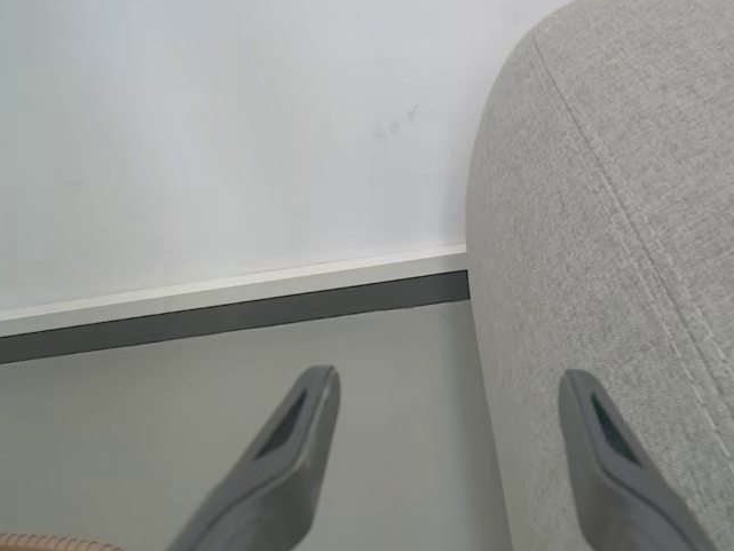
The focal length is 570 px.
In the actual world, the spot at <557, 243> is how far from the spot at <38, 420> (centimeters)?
~59.4 centimeters
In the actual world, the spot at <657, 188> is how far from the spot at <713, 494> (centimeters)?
~9.4 centimeters
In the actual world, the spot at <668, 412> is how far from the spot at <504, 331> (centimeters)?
~10.3 centimeters
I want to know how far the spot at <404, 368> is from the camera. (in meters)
~0.559 meters
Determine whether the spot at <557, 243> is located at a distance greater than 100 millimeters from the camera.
yes
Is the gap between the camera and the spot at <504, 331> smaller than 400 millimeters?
yes
